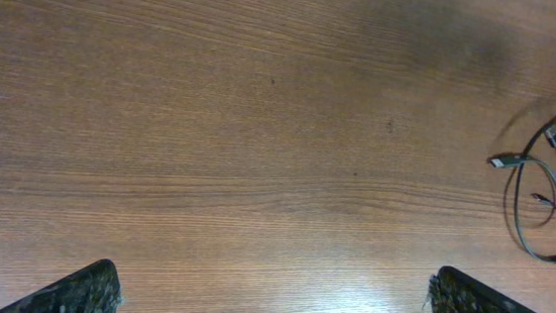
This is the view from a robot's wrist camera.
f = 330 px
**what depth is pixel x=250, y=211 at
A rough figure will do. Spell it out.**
thirty-four centimetres

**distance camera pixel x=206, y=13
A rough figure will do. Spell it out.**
thirty-four centimetres

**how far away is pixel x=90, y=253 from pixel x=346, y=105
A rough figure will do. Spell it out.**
thirty centimetres

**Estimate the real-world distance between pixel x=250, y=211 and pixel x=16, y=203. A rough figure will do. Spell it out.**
twenty centimetres

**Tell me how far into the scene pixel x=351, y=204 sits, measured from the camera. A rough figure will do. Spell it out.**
thirty-seven centimetres

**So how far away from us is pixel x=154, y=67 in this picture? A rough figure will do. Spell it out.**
thirty-two centimetres

